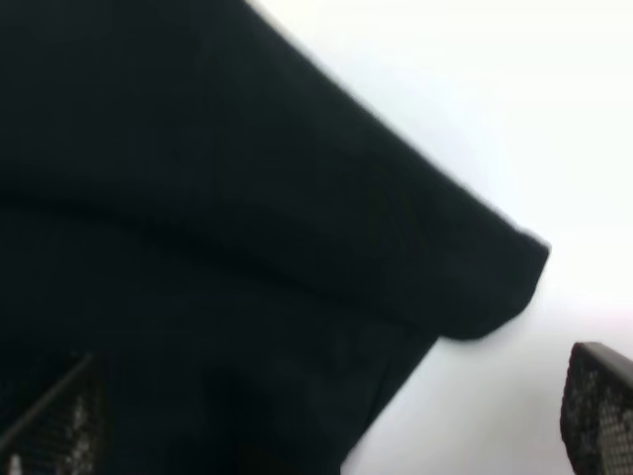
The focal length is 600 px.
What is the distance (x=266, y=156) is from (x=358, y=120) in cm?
3.1

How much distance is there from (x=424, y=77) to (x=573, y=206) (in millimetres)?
67

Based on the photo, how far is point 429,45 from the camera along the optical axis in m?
0.186

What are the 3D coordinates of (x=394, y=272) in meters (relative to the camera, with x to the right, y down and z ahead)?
(0.025, 0.011, 0.202)

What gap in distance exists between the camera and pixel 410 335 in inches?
8.38

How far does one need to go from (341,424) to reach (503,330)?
6.7 centimetres

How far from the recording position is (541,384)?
8.68 inches

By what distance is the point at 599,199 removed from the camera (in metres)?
0.204

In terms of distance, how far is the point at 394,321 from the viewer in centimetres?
21.2

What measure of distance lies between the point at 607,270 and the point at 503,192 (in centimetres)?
4.9

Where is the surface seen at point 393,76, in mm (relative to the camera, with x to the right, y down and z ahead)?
(23, -50, 188)

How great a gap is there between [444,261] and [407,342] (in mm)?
33

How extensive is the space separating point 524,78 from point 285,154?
79mm

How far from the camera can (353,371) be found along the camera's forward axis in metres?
0.214

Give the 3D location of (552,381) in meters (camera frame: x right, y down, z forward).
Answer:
(0.085, 0.052, 0.221)

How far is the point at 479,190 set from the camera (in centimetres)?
19.9

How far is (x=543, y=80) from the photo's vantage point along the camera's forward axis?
0.191m

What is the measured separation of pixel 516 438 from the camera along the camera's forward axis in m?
0.225
